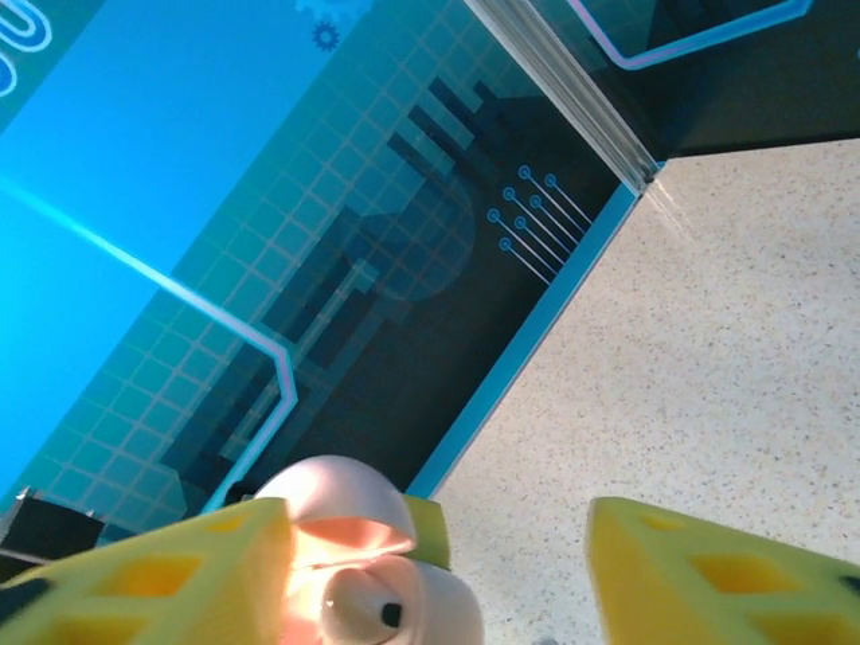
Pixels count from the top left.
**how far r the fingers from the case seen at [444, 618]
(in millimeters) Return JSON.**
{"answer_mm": 16}

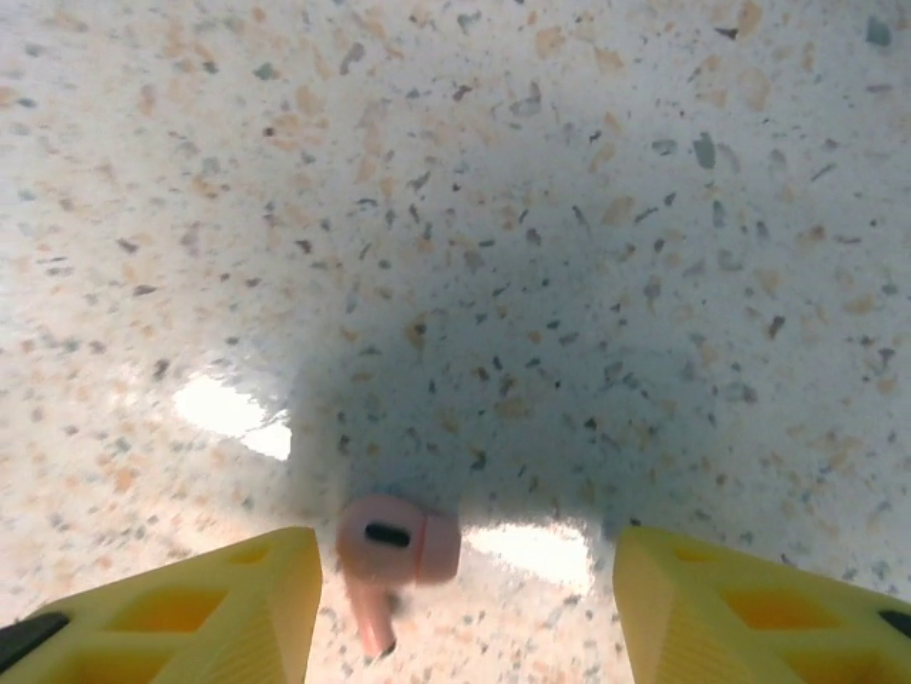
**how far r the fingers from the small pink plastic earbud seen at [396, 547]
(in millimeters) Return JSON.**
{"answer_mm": 13}

